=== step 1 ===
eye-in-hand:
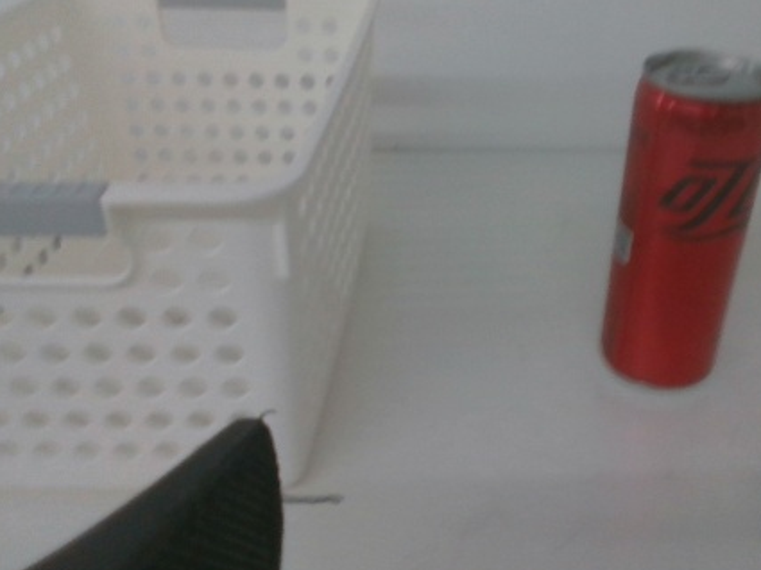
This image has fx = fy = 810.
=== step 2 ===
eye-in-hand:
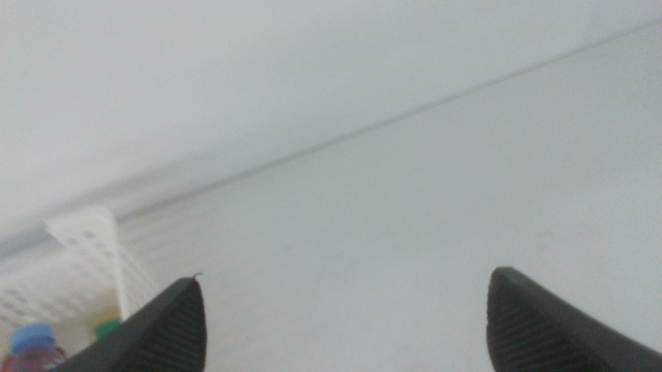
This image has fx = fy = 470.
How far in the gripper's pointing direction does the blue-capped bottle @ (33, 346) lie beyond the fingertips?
0.216m
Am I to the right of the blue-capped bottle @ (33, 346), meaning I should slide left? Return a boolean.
true
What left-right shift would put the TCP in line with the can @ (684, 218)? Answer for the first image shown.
right: 0.072m
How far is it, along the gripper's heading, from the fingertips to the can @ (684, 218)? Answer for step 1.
0.216m
